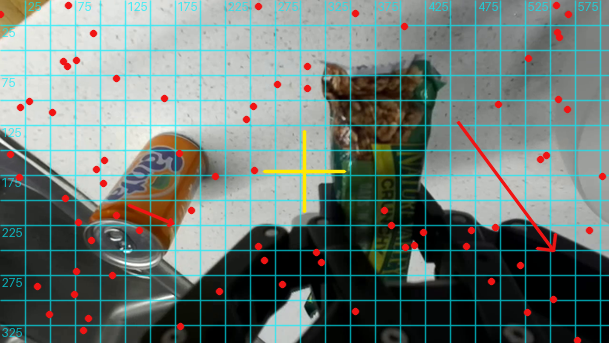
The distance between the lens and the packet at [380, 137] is 13 cm.
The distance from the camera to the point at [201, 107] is 29 cm.
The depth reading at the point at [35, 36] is 26 cm.
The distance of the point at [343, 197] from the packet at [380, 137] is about 3 cm.
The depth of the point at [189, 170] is 29 cm.
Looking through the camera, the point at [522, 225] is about 12 cm away.
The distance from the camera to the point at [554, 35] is 23 cm.
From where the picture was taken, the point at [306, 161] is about 32 cm away.
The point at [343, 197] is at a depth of 14 cm.
